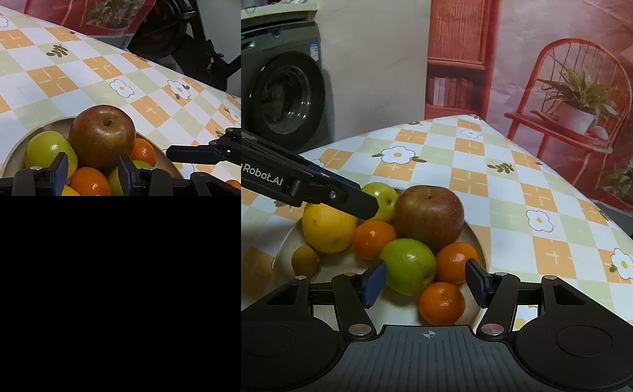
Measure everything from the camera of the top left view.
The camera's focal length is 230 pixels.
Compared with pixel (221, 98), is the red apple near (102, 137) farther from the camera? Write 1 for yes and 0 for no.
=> 0
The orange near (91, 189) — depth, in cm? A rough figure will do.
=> Approximately 18 centimeters
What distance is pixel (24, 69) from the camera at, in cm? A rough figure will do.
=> Approximately 30 centimeters
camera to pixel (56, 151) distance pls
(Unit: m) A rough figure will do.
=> Approximately 0.17 meters
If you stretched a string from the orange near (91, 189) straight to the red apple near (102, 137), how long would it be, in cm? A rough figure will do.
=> Approximately 5 centimeters
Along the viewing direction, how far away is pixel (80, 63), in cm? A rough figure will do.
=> Approximately 37 centimeters
